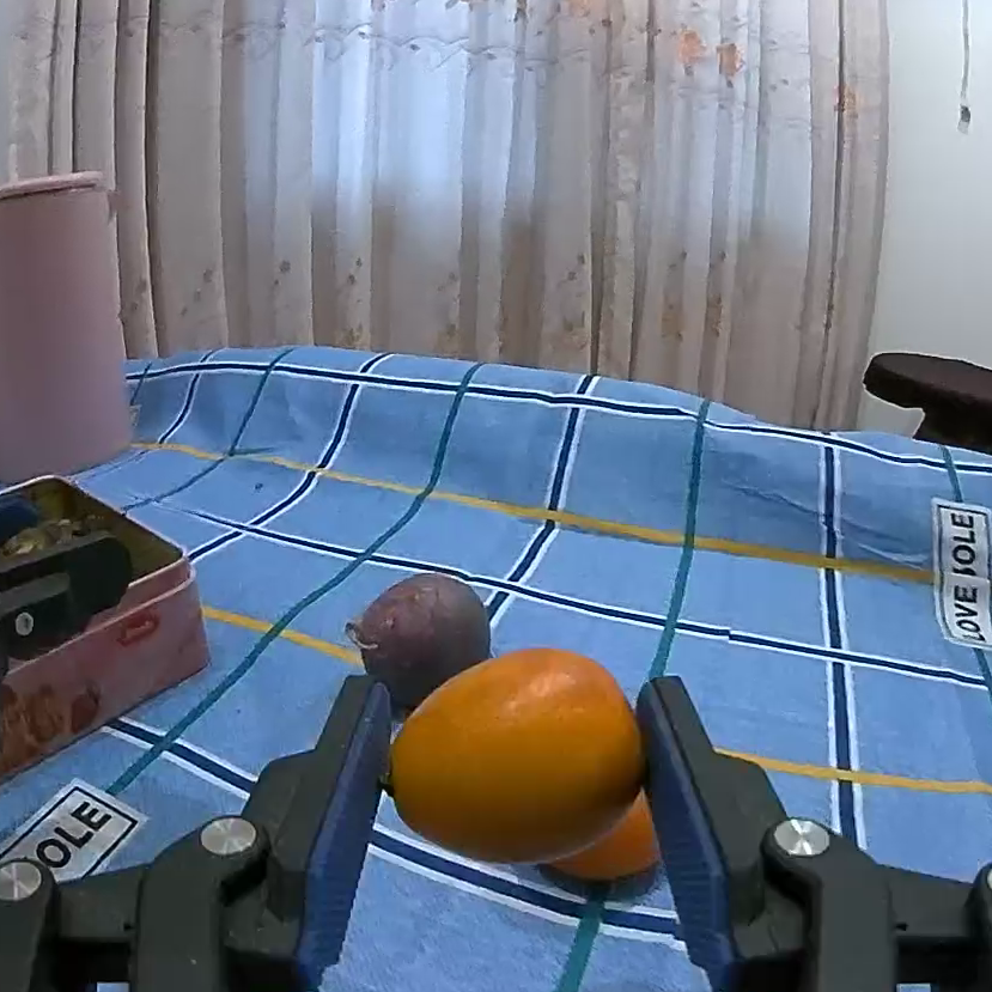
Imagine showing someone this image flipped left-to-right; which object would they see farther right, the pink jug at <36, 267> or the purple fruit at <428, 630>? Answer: The pink jug.
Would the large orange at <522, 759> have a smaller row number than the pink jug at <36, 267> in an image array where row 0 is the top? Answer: No.
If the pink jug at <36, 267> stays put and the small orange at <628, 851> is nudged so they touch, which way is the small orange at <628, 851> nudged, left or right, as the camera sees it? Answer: Left.
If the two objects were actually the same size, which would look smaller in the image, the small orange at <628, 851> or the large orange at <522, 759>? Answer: The small orange.
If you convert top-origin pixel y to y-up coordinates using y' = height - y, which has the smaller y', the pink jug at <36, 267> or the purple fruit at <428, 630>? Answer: The purple fruit.
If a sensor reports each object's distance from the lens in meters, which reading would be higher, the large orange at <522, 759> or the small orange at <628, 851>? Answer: The small orange.
